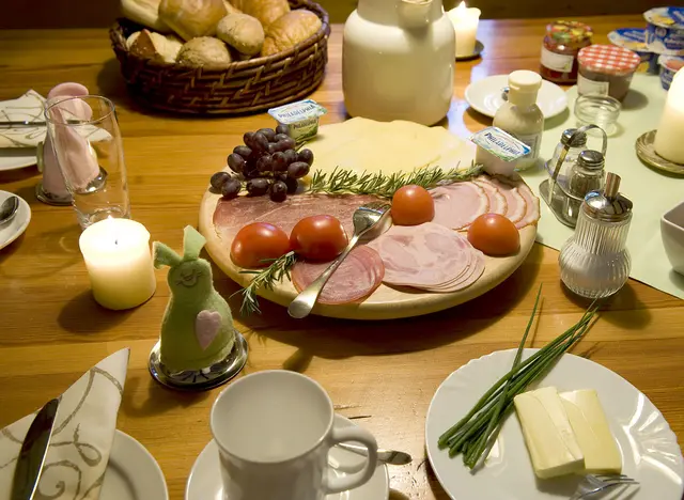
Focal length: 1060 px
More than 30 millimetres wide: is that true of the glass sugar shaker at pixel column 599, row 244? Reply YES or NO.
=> YES
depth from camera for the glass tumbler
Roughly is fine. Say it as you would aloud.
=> one thousand ninety-one millimetres
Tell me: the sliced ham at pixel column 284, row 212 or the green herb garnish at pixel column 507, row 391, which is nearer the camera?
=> the green herb garnish
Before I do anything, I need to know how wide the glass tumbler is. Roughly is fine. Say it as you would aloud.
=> sixty-six millimetres
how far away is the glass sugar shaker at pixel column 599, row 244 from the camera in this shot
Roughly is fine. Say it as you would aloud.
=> nine hundred eighty-four millimetres
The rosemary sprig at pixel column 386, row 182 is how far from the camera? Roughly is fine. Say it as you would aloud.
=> one thousand one hundred twenty-nine millimetres
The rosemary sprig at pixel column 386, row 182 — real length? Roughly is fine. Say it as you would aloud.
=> one hundred eighty-two millimetres
